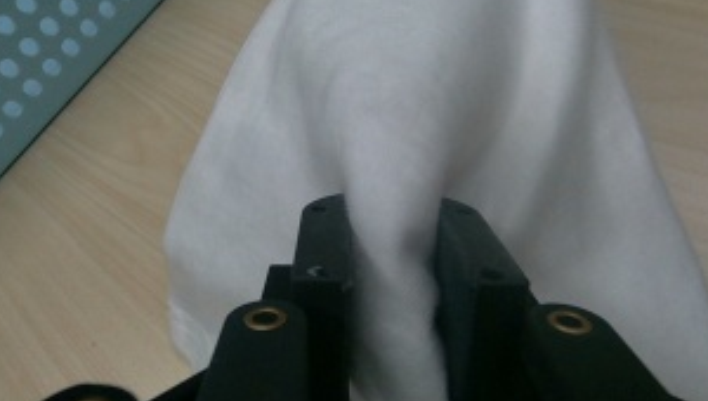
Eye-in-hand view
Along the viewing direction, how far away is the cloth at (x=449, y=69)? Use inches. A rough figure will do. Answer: 4 inches.
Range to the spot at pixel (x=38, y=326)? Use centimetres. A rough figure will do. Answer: 22 centimetres.
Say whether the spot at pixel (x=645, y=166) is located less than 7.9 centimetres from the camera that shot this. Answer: No.
